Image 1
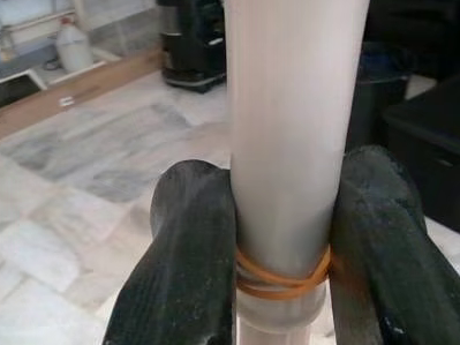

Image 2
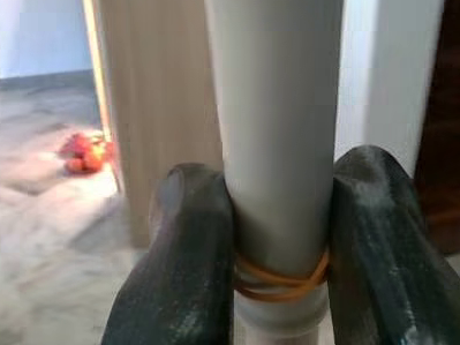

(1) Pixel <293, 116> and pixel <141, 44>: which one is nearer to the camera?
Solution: That would be pixel <293, 116>.
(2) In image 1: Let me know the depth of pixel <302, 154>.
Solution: Approximately 7.5 centimeters.
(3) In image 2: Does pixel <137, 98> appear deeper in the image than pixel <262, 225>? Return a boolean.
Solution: True
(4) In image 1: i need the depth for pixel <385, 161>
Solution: 9.5 centimeters or so.
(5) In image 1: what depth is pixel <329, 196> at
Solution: Roughly 8.2 centimeters.
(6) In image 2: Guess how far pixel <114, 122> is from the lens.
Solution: I'd say 122.7 centimeters.
